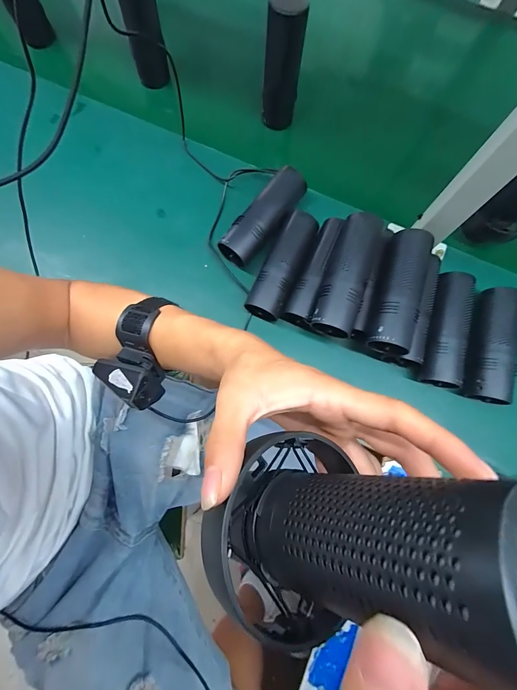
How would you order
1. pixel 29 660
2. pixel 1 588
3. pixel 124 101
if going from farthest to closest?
pixel 124 101 > pixel 29 660 > pixel 1 588

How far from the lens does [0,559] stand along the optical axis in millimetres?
288

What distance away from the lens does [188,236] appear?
0.52 m

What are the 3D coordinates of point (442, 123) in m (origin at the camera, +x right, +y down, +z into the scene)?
(0.433, -0.522, 0.743)

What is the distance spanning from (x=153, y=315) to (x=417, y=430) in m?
0.22

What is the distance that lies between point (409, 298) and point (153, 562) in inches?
18.66

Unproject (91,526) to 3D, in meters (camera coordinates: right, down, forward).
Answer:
(-0.189, 0.205, 0.356)

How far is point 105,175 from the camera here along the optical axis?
530 millimetres

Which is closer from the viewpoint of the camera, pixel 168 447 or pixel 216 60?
pixel 168 447

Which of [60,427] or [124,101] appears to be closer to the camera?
[60,427]

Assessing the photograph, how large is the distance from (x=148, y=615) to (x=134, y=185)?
0.62 metres

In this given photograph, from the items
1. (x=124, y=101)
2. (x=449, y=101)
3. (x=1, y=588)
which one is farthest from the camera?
(x=449, y=101)

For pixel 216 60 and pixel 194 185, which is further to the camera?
pixel 216 60

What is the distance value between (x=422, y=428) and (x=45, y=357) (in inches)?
18.00

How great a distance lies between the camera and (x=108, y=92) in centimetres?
57.3

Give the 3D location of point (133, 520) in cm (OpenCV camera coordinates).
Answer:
(-14.5, 20.3, 36.6)

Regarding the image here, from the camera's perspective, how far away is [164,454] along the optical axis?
36.0cm

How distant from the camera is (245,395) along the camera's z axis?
17.9cm

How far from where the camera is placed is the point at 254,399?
0.18 m

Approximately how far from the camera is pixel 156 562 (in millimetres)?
415

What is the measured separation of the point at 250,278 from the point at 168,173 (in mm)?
238

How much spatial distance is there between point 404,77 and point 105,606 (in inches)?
71.50

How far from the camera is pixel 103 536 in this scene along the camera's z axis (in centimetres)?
37.2
